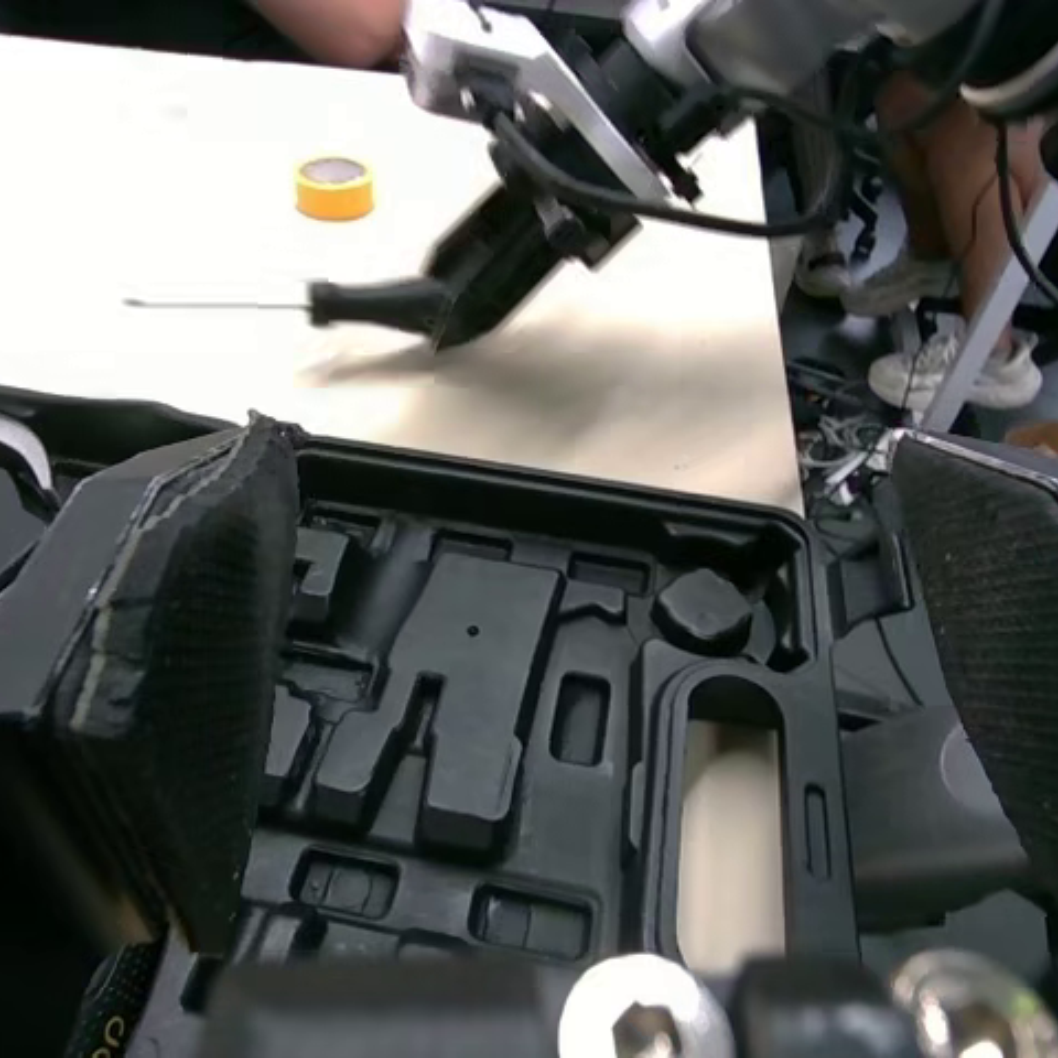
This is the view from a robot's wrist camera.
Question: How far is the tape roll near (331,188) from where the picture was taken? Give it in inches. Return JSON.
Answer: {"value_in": 18.1}

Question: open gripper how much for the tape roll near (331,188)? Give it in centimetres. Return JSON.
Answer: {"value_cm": 4.0}

